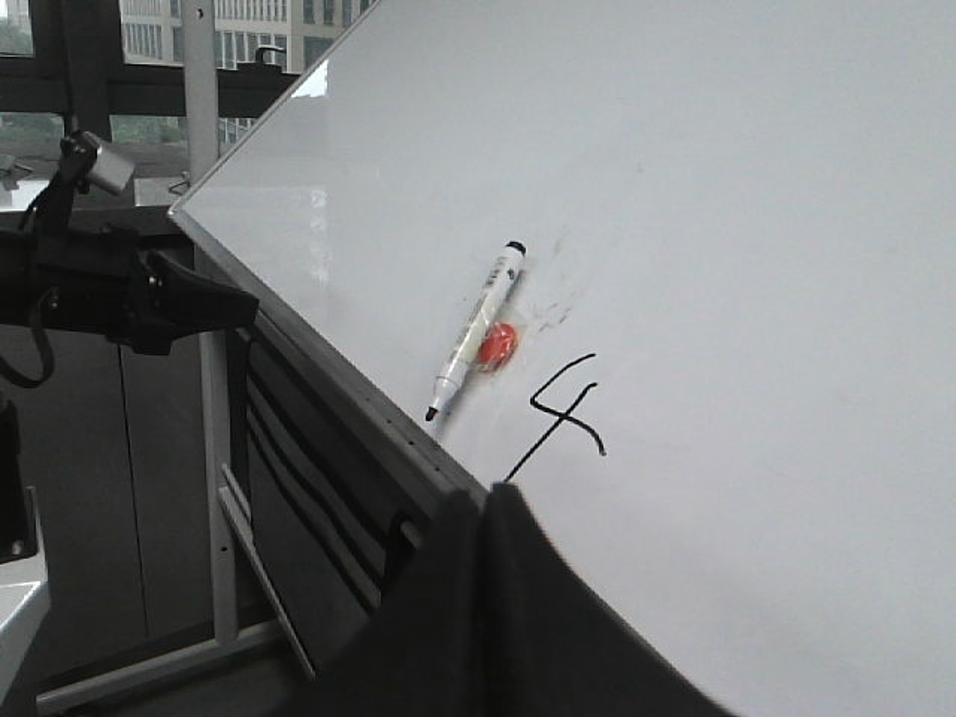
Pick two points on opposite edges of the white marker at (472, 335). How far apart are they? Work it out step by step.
True size ≈ 13.0 cm
Endpoints: (429, 420), (519, 243)
Size in pixels = √((519 − 429)² + (420 − 243)²) = 199 px
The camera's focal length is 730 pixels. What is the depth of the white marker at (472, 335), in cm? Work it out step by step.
Distance from the camera = focal length × true size / size in pixels = 730 × 13.0 / 199 = 47.7 cm
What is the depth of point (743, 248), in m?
0.379
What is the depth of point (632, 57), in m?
0.543
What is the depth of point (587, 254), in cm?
44.7
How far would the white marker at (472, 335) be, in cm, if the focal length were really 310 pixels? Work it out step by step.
Distance from the camera = focal length × true size / size in pixels = 310 × 13.0 / 199 = 20.3 cm
